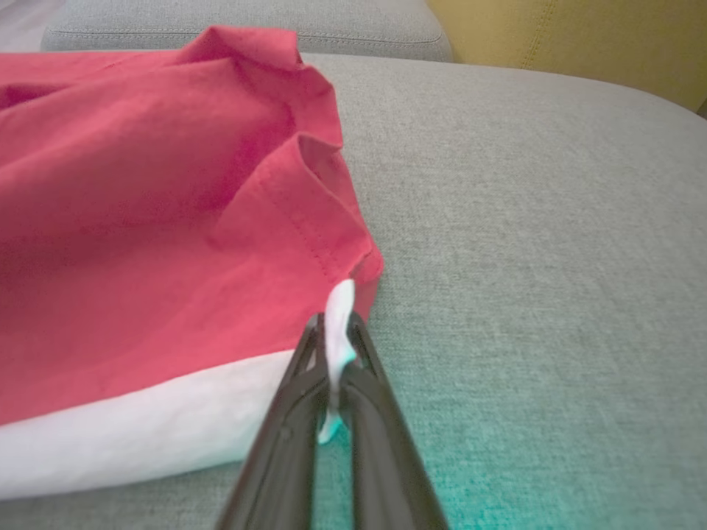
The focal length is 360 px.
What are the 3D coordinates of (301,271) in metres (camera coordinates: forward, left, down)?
(0.118, 0.017, 0.002)

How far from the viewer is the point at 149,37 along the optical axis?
0.442 m

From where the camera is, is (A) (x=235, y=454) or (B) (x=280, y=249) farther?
(B) (x=280, y=249)

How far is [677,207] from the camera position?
7.63 inches

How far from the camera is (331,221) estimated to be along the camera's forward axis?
117 millimetres

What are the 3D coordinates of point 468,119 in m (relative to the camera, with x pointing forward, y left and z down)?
(0.228, -0.068, -0.086)

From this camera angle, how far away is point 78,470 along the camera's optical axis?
0.078m

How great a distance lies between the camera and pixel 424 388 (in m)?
0.108

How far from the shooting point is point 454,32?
0.596 metres

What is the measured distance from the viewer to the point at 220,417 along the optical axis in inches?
3.46

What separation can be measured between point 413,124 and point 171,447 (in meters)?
0.195

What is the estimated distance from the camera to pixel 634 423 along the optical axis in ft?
0.363

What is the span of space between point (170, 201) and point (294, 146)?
0.047 metres

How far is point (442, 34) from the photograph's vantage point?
1.756 feet

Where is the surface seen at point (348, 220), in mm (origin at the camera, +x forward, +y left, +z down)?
(117, 2, -14)

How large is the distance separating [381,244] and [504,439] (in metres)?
0.077

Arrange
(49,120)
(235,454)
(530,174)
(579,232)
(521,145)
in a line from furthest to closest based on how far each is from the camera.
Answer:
(521,145), (530,174), (579,232), (49,120), (235,454)

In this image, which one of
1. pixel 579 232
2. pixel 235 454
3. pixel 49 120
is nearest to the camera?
pixel 235 454

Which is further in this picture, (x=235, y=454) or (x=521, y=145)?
(x=521, y=145)

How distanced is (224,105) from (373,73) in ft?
0.584

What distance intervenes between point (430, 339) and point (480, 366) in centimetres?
1.7

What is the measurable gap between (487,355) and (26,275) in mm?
146

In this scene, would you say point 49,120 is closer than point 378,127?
Yes
